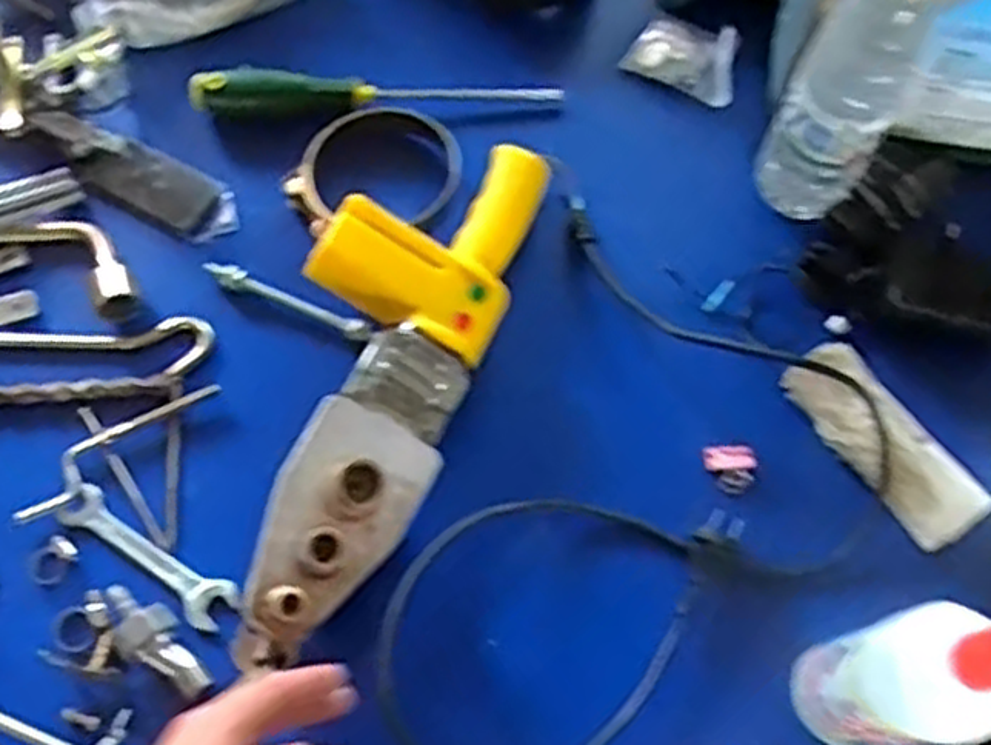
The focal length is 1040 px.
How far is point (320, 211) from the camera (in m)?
0.683
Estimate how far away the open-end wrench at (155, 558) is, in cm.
61.8
